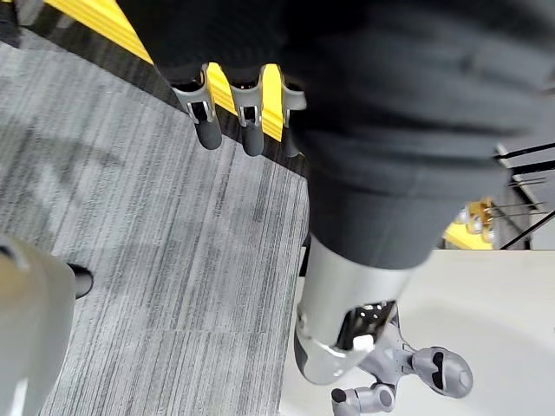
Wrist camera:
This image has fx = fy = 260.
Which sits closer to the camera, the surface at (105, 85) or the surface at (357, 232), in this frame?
the surface at (357, 232)
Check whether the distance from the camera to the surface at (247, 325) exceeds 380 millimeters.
yes
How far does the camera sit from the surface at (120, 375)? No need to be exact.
roughly 532 millimeters
